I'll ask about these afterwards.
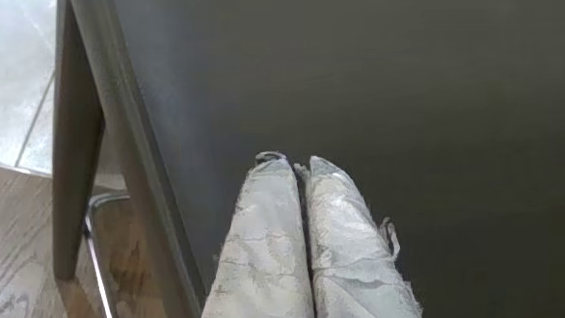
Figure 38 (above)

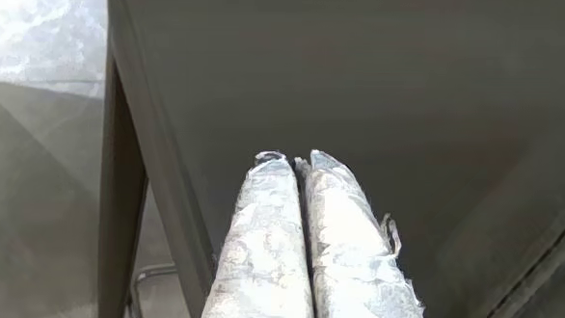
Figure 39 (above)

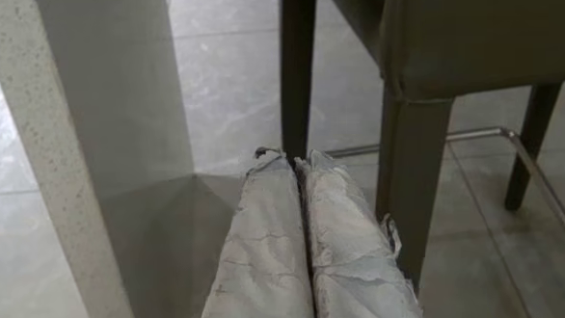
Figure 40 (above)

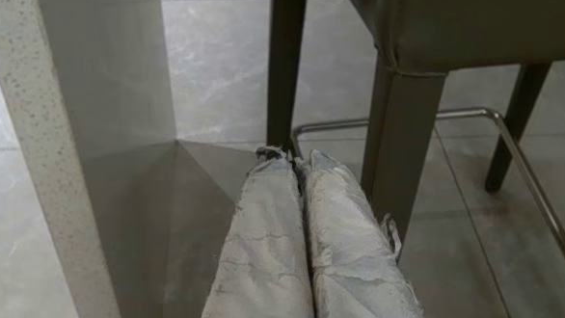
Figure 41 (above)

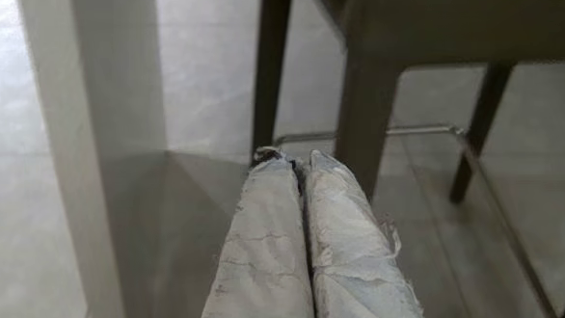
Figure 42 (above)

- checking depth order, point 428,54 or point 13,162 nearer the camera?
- point 428,54
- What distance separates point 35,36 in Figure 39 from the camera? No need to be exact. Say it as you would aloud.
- one hundred thirty-six centimetres
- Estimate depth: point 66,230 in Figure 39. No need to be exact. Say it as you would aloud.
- one hundred centimetres
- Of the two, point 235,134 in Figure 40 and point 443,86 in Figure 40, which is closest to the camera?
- point 443,86 in Figure 40
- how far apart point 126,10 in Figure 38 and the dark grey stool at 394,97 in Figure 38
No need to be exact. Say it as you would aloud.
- sixteen centimetres
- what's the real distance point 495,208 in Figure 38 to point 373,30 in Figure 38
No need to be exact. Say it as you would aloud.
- thirteen centimetres
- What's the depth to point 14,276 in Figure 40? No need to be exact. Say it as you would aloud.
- one hundred two centimetres
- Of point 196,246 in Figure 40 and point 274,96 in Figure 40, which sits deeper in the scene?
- point 274,96 in Figure 40
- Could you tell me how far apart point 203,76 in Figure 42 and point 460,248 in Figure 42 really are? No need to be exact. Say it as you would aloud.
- seventy-six centimetres
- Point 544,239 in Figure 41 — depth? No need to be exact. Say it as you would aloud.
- one hundred five centimetres
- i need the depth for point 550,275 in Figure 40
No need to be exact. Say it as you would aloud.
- one hundred one centimetres
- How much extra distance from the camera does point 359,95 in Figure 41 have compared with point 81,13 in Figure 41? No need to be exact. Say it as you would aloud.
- eighty-eight centimetres
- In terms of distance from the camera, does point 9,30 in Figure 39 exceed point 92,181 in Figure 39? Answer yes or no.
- yes
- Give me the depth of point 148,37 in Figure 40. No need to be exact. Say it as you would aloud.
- seventy-eight centimetres
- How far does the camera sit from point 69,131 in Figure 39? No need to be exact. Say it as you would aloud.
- one hundred seventeen centimetres
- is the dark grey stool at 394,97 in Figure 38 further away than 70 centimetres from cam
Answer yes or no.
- no
